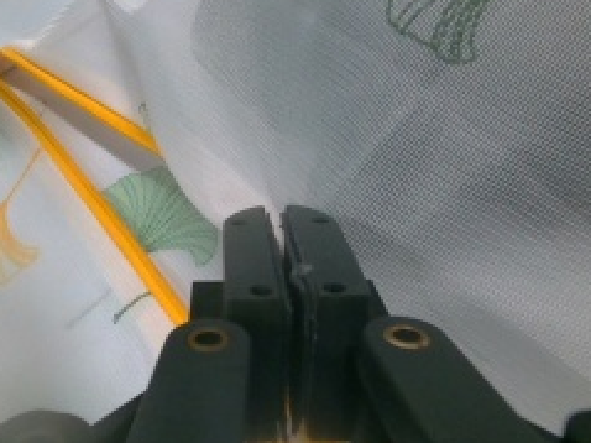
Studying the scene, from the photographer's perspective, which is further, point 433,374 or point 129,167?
point 129,167

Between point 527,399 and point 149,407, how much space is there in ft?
0.263

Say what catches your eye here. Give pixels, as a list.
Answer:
- fabric (508,147)

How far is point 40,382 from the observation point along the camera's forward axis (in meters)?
0.152

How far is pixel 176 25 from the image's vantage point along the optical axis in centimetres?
17.8

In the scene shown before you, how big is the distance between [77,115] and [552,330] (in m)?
0.179

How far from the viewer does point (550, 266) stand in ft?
0.382

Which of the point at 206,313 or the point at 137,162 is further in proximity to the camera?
the point at 137,162

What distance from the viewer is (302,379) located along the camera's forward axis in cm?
8.1

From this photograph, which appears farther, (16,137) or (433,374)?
(16,137)

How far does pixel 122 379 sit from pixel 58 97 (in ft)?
0.416

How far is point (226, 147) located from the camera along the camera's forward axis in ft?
0.542

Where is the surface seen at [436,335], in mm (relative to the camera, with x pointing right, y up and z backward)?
(18, -15, -73)

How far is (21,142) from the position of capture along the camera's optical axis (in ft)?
0.679

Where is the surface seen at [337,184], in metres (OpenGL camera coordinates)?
(0.011, 0.010, -0.152)

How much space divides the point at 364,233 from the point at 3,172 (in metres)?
0.146

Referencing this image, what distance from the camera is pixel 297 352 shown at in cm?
8.3

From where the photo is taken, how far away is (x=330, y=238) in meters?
0.096
